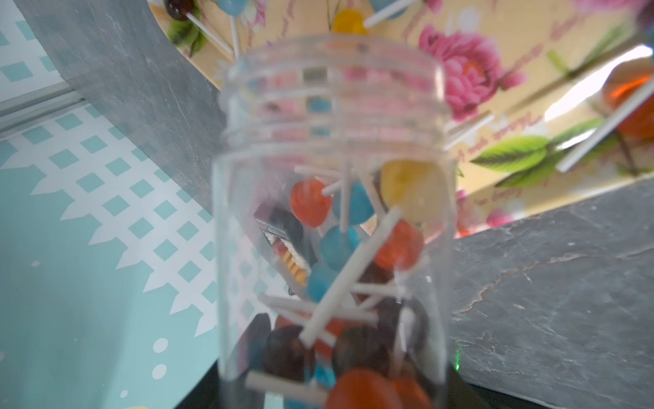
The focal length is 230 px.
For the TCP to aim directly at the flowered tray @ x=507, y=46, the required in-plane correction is 0.057 m right and 0.096 m up.
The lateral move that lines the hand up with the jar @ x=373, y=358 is 0.010 m right.
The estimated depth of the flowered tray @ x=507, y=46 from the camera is 0.073 m.
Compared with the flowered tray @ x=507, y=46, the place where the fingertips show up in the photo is lower.
